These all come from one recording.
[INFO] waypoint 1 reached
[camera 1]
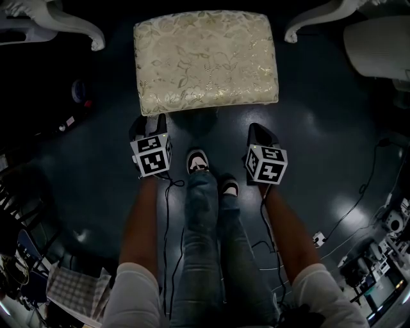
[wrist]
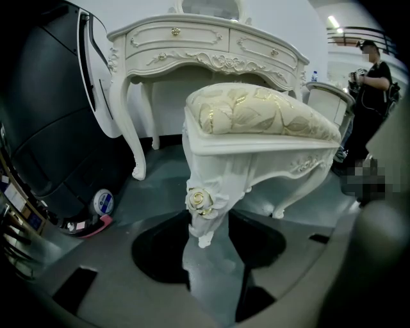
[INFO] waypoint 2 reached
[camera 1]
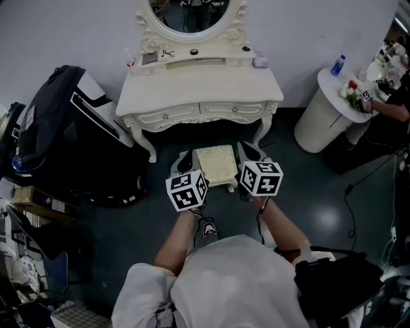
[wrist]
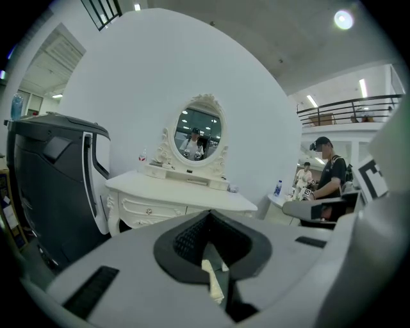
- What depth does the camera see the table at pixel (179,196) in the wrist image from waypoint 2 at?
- Roughly 54.5 centimetres
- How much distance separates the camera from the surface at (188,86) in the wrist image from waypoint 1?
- Roughly 60.3 centimetres
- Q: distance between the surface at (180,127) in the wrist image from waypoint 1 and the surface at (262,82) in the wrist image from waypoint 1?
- Roughly 68.8 centimetres
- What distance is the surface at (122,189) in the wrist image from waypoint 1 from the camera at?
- Roughly 45.9 centimetres
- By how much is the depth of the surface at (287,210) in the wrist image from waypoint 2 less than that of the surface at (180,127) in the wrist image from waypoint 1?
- 66.1 centimetres
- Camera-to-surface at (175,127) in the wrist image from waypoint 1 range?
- Roughly 78.9 centimetres
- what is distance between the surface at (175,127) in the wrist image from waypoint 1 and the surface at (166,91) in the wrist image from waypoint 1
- Roughly 30.0 centimetres
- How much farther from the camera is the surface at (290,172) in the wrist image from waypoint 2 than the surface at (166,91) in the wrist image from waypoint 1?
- 65.6 centimetres
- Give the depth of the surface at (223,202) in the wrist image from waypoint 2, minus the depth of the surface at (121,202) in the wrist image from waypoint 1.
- 21.5 centimetres
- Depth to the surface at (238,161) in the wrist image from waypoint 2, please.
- Roughly 97.9 centimetres
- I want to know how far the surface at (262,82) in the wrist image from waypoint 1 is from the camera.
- Roughly 44.8 centimetres
